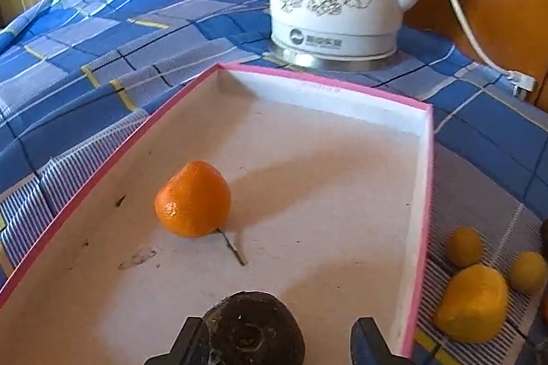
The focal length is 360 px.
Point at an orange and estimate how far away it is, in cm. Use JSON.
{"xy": [191, 205], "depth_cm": 18.0}
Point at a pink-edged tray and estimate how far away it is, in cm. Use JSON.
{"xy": [327, 166], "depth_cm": 24.4}
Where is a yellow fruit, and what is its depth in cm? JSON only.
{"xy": [472, 310], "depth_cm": 15.4}
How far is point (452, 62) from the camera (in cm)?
39.9
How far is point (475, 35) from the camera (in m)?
0.38
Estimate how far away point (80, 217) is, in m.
0.19
